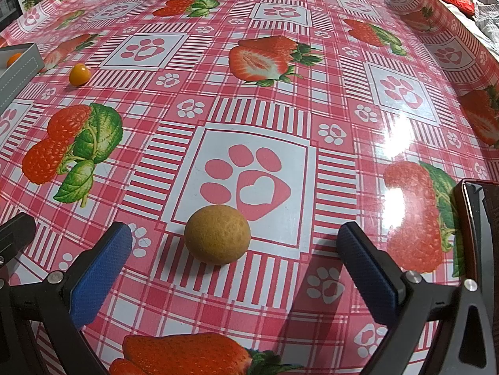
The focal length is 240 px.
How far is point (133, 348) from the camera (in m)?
0.078
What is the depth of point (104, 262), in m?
0.078
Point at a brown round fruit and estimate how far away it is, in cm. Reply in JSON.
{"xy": [216, 231], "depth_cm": 9.1}
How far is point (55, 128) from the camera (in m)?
0.157
